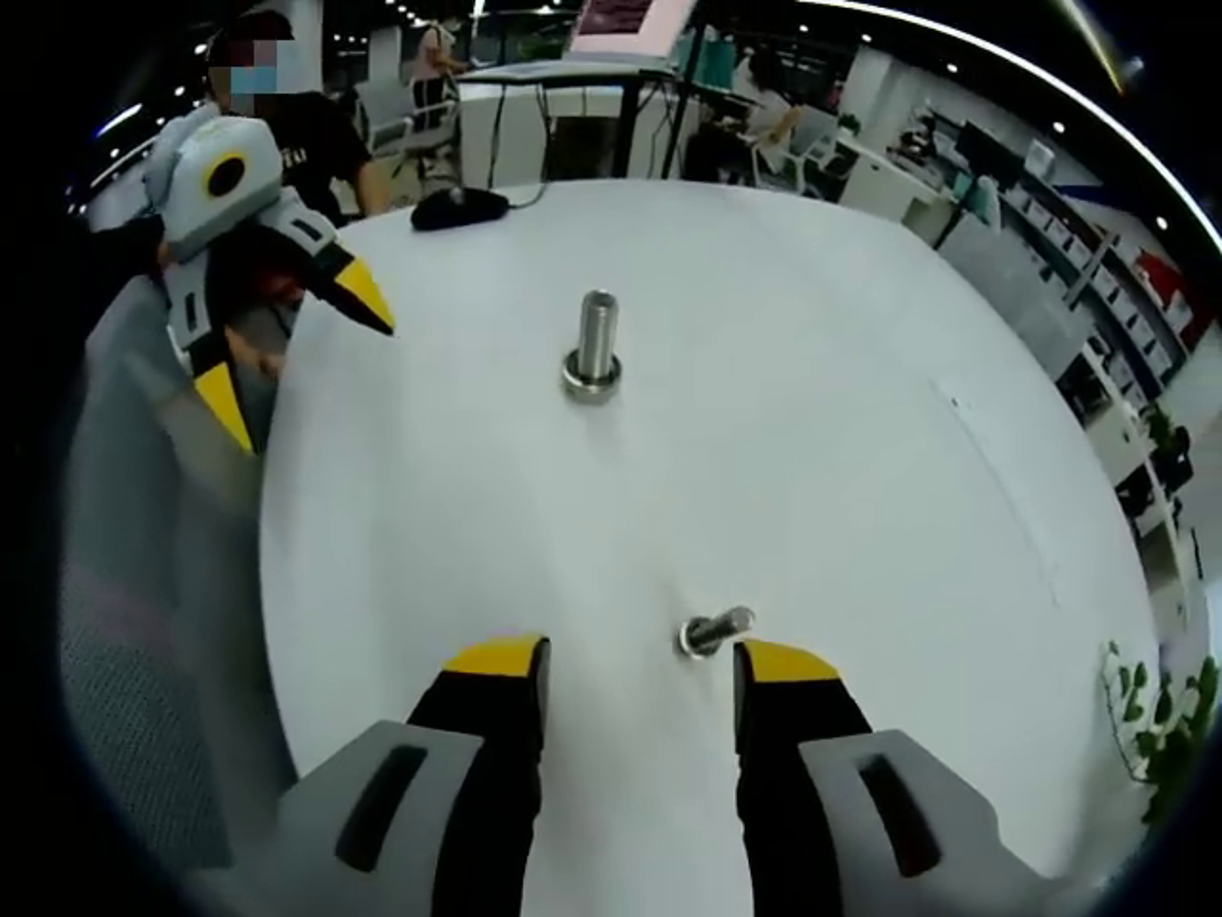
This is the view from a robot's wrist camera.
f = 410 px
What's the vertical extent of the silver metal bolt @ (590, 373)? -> About 6.7 centimetres.
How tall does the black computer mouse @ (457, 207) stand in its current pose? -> About 3.0 centimetres.
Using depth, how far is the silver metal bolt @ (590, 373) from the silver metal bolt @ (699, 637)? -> About 15.4 centimetres.
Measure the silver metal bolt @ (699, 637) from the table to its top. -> About 5.8 centimetres.
